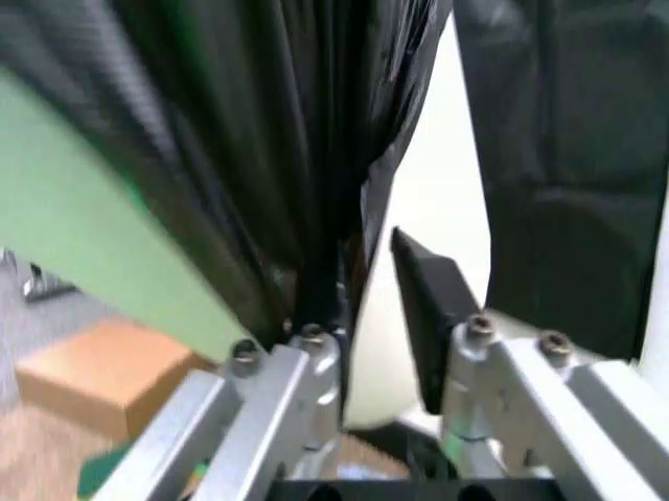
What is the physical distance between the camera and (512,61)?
334 millimetres

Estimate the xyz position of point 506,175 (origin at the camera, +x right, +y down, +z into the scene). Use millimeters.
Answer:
(183, -60, 354)

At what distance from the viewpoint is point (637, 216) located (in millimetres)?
292

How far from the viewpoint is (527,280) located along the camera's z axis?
0.359 metres

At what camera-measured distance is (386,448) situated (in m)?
0.525

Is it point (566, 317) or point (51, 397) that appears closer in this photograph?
point (566, 317)

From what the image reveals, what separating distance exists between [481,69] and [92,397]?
0.686m

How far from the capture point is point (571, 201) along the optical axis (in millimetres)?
322

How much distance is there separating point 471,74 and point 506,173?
86 millimetres

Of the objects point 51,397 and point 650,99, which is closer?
point 650,99

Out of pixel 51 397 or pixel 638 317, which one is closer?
pixel 638 317

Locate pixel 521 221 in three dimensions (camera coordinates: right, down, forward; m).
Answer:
(0.198, -0.024, 0.353)

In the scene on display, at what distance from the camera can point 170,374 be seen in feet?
2.065

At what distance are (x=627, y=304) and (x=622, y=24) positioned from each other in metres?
0.181

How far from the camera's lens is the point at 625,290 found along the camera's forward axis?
0.303m

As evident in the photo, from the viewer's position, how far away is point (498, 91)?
345 mm

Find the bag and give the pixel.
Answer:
[303,157]

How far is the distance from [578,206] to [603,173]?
2.8 centimetres
